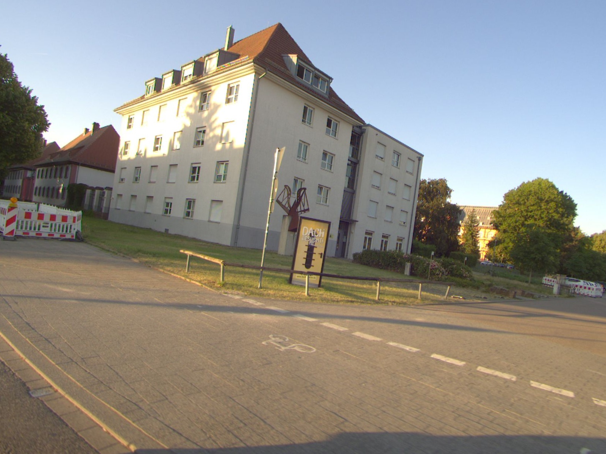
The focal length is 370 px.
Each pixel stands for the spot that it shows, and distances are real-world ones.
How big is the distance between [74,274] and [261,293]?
4337 mm

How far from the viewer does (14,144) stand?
86.7ft

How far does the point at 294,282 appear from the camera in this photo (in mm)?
11696

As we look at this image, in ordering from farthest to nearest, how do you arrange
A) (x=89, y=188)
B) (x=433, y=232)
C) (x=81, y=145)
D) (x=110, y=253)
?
(x=433, y=232)
(x=81, y=145)
(x=89, y=188)
(x=110, y=253)

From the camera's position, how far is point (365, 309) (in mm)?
9434

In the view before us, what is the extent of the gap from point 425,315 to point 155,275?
7335mm

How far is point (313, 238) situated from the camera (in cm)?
1168

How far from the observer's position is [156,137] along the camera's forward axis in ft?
116

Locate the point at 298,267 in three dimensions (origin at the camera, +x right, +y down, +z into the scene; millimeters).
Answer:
(-121, 1231, 11723)

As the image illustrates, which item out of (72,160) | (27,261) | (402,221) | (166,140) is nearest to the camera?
(27,261)

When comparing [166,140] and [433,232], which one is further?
[433,232]

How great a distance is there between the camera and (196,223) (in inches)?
1108

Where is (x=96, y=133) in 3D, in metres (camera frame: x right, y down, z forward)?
(-33.33, -14.54, 62.94)

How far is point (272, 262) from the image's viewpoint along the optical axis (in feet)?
61.7

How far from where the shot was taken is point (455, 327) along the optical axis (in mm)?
8781

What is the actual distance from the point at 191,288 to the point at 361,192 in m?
26.6

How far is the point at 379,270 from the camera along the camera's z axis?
82.3 feet

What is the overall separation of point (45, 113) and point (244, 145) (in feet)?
48.5

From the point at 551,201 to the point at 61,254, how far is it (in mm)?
74230

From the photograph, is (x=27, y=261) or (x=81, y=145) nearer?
(x=27, y=261)

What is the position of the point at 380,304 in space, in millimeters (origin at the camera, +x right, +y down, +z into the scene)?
(2278, 2182, 10763)

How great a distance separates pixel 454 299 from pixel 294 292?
8.36m

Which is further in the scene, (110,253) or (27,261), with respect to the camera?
(110,253)
